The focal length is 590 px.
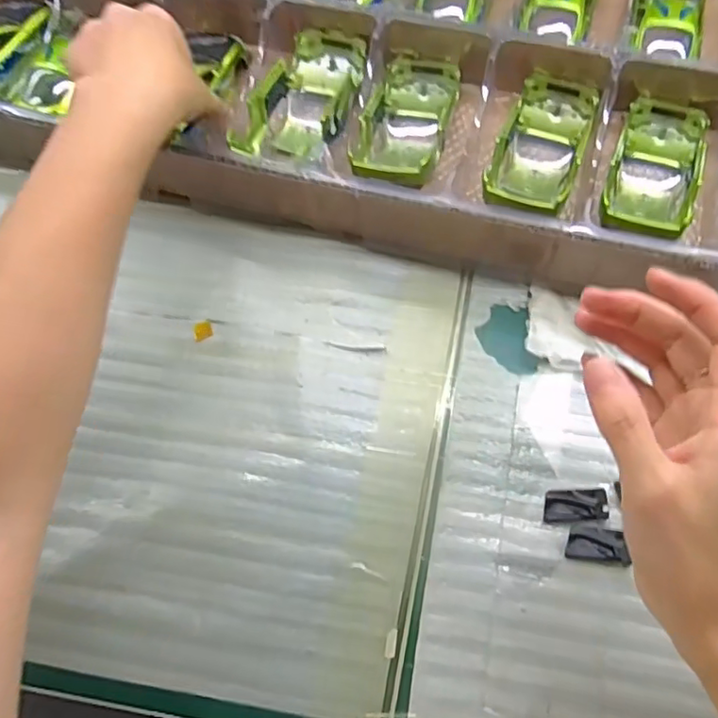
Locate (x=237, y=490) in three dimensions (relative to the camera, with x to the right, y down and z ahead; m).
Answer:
(-0.062, 0.071, 0.327)

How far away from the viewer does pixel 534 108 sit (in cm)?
40.2

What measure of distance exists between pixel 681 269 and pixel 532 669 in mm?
220

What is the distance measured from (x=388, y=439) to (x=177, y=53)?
0.25 metres

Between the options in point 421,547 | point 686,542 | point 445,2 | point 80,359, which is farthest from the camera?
point 445,2

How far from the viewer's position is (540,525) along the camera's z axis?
0.30m

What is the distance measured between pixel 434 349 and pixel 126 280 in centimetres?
19.7

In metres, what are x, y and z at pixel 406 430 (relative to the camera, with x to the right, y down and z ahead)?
(0.029, 0.041, 0.331)

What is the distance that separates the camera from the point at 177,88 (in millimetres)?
329

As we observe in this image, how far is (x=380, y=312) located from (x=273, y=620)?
0.591 feet

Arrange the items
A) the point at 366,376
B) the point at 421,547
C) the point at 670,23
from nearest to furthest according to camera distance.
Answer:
the point at 421,547, the point at 366,376, the point at 670,23

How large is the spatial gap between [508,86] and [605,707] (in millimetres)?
388

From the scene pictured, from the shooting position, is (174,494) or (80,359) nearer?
(80,359)

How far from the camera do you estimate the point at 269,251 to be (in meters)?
0.40

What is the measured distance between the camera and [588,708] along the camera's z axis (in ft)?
0.85

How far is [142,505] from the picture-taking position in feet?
1.08

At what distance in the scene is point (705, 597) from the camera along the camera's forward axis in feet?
0.61

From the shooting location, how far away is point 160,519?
12.80 inches

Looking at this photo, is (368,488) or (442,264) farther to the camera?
(442,264)

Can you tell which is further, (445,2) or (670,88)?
(445,2)

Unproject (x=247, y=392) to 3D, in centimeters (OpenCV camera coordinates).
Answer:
(-6.1, 1.9, 35.1)

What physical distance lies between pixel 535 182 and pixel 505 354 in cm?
12.6

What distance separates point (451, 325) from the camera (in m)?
0.36
